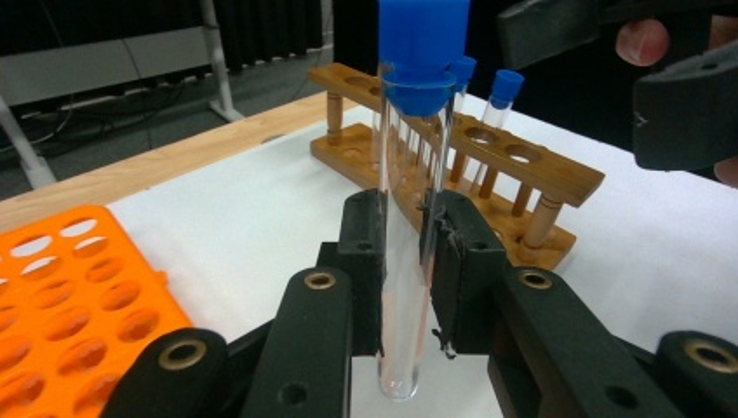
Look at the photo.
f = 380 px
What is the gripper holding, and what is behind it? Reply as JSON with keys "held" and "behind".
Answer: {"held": "clear tube with a blue cap", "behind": "wooden rack"}
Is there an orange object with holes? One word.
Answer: Yes
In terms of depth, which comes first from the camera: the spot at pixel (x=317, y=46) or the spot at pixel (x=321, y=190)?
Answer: the spot at pixel (x=321, y=190)
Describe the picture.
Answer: A black gripper holds a clear blue-capped tube over a white surface, with a wooden tube rack behind it and an orange rack with round holes to the left.
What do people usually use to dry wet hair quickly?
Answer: A hair dryer
